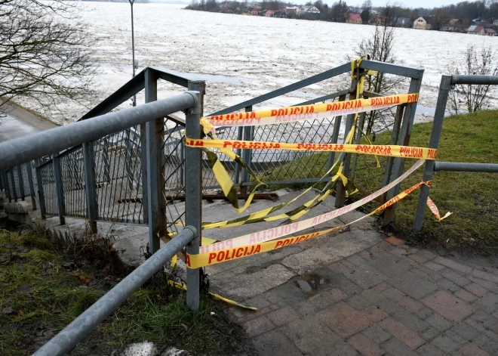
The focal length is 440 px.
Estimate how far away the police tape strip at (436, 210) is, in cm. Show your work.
Edges: (427, 198), (450, 215)
Physical size ~ 26.9 cm
Size in the image = sqrt((450 - 427)**2 + (215 - 198)**2) = 29 px
Depth = focal length * physical size / size in the image = 440 * 26.9 / 29 = 408.1 cm
